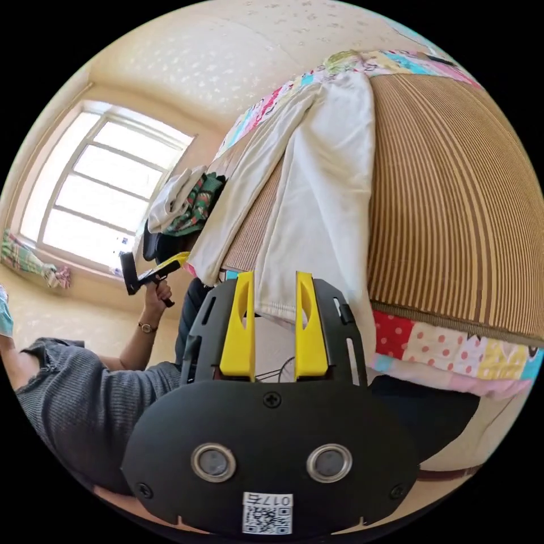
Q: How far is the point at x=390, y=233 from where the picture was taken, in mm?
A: 177 millimetres
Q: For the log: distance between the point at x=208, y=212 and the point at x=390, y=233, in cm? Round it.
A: 67 centimetres
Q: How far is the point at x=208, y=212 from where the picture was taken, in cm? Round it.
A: 63 centimetres
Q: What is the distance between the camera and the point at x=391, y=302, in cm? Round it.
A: 16 centimetres
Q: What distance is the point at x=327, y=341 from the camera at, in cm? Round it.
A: 7 centimetres
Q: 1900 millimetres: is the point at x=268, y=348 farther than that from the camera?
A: no
